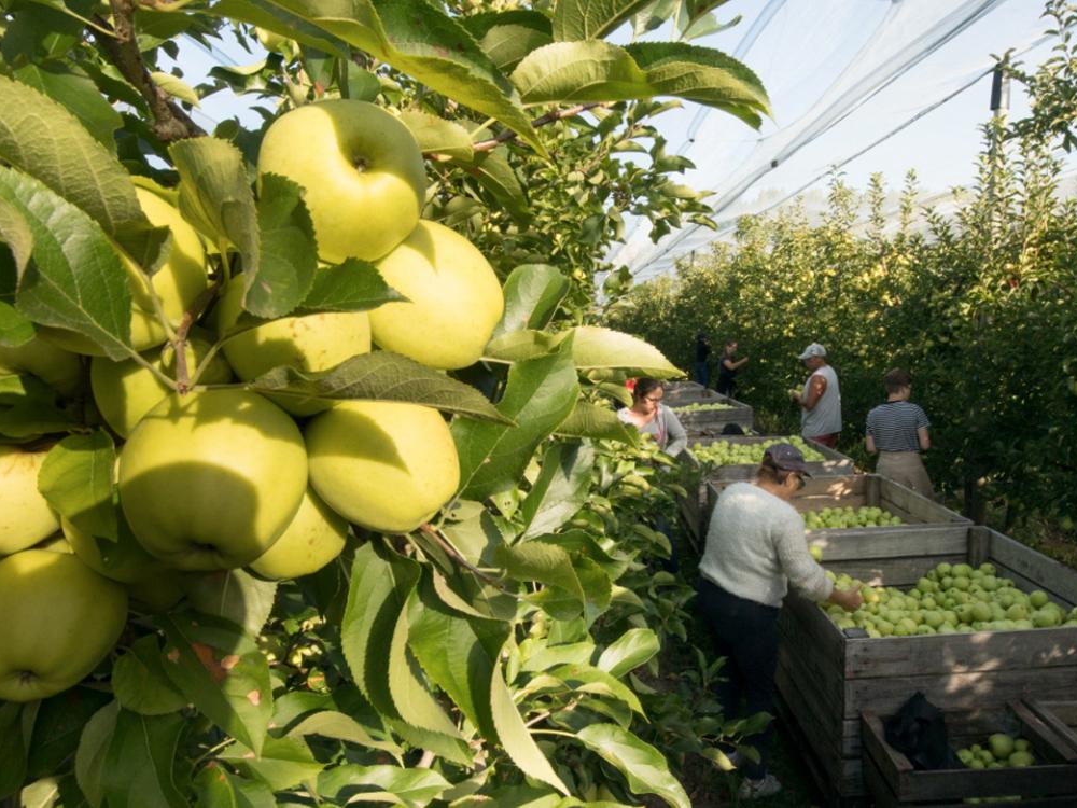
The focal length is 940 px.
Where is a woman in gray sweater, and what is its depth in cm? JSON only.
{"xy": [759, 589], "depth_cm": 372.3}
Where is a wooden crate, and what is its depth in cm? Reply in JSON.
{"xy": [956, 660], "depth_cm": 342.0}
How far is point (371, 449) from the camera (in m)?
1.007
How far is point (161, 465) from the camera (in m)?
0.966
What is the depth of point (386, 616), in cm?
110.9
